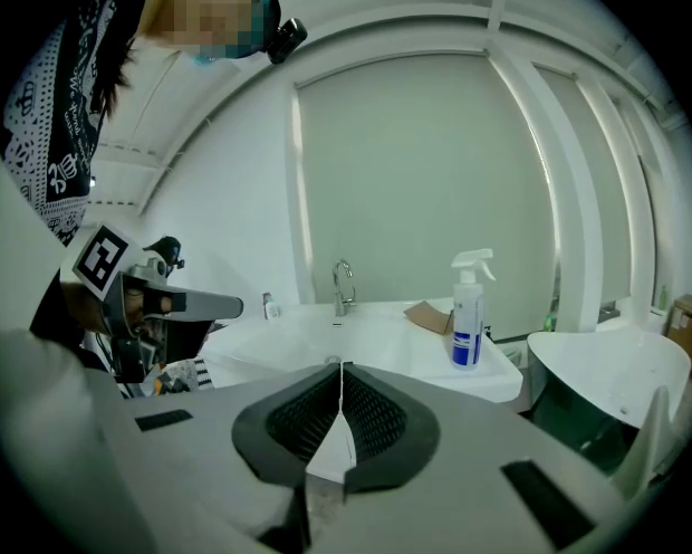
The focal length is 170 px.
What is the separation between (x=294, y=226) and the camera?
3.000 feet

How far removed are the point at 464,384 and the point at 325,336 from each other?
1.882ft

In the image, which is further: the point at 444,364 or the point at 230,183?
the point at 230,183

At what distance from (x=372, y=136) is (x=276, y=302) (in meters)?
1.17

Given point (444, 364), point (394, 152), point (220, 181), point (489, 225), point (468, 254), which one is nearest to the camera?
point (468, 254)

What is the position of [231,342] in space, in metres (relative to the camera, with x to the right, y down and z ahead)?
(-0.431, 0.245, 0.530)

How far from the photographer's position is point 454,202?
2.483 feet

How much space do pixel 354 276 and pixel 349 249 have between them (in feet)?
0.52

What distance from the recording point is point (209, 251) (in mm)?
1147

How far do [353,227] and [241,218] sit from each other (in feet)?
2.48

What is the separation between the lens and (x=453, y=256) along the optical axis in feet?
2.60

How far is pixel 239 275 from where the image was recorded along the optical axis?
1041 mm

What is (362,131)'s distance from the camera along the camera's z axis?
33.38 inches

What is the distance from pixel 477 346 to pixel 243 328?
34.21 inches

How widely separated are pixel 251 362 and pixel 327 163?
1.11 metres

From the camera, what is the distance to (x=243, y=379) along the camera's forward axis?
1.401 feet

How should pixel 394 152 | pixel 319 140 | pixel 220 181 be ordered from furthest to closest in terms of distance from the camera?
pixel 220 181, pixel 319 140, pixel 394 152

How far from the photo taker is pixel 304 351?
0.70 metres

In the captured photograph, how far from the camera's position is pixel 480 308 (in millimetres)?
270

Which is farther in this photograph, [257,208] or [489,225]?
[257,208]

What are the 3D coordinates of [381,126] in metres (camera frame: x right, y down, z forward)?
(0.217, -0.916, 0.810)

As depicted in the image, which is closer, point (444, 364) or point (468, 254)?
point (468, 254)

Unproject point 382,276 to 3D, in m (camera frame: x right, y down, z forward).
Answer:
(0.203, -0.003, 0.920)
